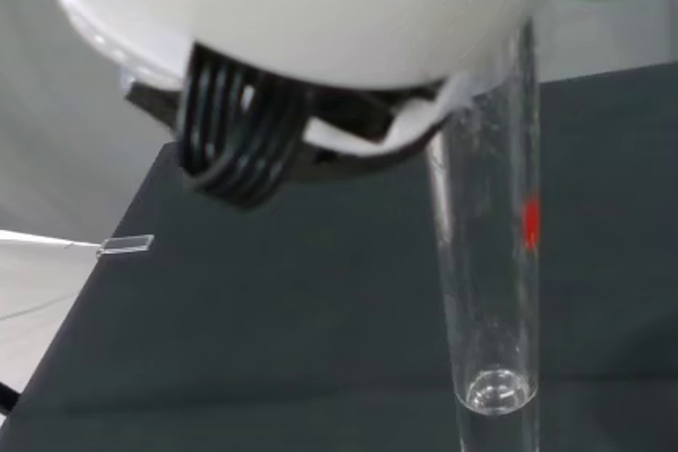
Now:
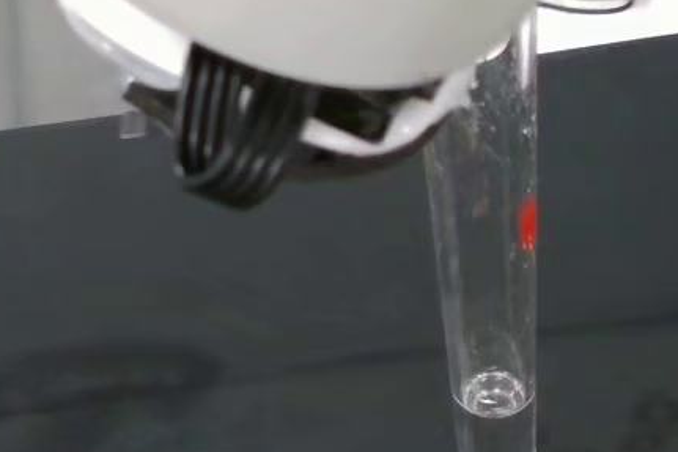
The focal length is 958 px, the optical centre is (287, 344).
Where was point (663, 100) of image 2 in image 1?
out of view
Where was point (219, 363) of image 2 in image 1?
out of view
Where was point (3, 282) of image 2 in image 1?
[656, 234]
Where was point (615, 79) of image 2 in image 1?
out of view
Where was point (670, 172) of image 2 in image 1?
out of view
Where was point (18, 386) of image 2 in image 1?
out of view
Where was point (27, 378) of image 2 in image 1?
out of view
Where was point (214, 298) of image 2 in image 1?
out of view
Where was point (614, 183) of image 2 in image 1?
out of view
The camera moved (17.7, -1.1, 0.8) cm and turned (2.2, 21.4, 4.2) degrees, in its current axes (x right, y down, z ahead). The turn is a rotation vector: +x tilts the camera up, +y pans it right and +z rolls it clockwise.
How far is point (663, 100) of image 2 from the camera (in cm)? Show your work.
In image 1: out of view, so can't triangulate
Depth by eye ≈ 74.3 cm
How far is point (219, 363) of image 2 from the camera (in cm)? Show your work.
In image 1: out of view, so can't triangulate
Depth by eye ≈ 56.6 cm
